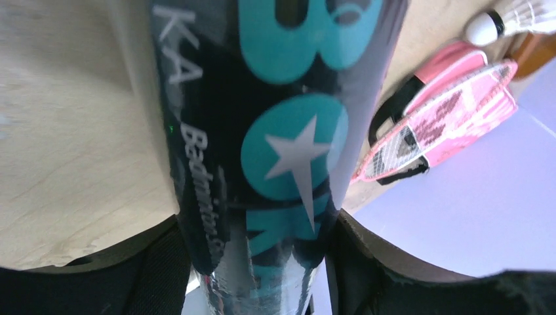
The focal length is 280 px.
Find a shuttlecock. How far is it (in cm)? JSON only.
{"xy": [516, 16], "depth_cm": 24.2}
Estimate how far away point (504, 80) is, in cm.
38.0
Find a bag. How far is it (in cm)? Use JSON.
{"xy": [454, 92], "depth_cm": 31.4}
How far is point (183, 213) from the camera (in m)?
0.09
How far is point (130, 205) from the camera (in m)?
0.22
